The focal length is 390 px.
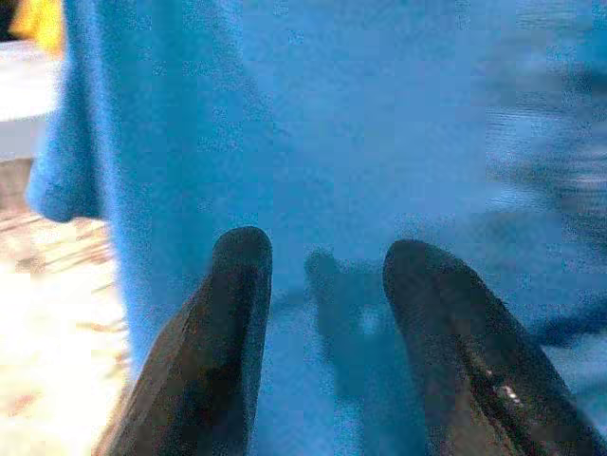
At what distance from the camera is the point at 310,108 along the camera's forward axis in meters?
0.172

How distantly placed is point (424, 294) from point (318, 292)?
79mm

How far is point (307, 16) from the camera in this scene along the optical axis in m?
0.174

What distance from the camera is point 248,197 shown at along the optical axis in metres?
0.163

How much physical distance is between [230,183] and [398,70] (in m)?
0.089

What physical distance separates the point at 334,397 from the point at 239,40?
152 millimetres

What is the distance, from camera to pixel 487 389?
5.7 centimetres

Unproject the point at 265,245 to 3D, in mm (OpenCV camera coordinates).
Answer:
(-10, 5, 92)

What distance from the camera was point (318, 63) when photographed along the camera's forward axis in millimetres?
173

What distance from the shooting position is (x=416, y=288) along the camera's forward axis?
0.077 meters

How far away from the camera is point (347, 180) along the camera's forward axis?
0.545 ft

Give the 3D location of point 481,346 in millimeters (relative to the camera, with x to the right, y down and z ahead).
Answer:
(27, 19, 61)

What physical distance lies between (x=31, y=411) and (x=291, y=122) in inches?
42.80

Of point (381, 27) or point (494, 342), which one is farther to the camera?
point (381, 27)

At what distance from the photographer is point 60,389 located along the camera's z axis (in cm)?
94.3

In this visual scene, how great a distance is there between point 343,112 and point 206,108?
60 millimetres

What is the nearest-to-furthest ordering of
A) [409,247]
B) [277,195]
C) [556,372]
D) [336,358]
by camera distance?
[556,372], [409,247], [336,358], [277,195]

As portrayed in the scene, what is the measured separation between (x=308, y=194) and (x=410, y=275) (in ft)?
0.295

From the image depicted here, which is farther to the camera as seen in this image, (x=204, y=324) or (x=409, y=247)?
(x=409, y=247)

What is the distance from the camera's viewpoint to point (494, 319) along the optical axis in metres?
0.065

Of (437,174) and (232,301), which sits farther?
(437,174)

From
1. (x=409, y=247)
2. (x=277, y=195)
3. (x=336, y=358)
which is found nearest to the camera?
(x=409, y=247)

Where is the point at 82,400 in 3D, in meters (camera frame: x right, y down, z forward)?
(-0.540, 0.417, 0.919)
